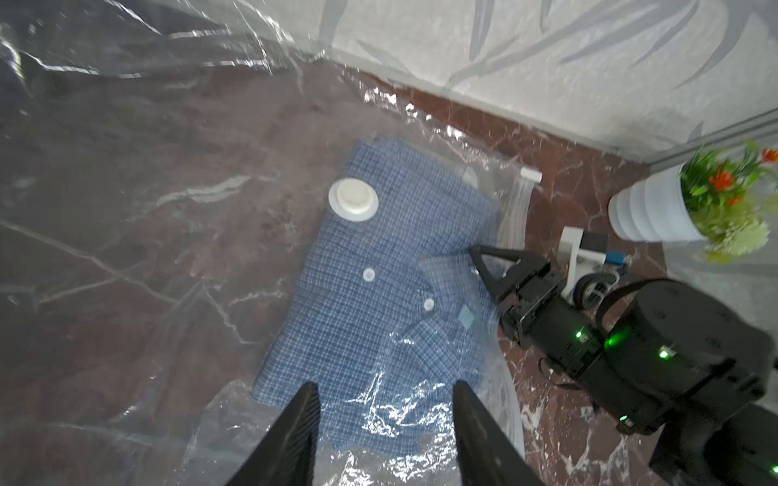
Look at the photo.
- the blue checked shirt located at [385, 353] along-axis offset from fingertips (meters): 0.131
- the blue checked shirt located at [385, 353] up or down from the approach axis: down
